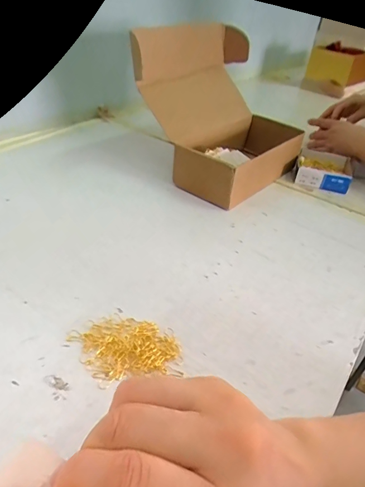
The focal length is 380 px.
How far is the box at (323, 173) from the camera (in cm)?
73.7
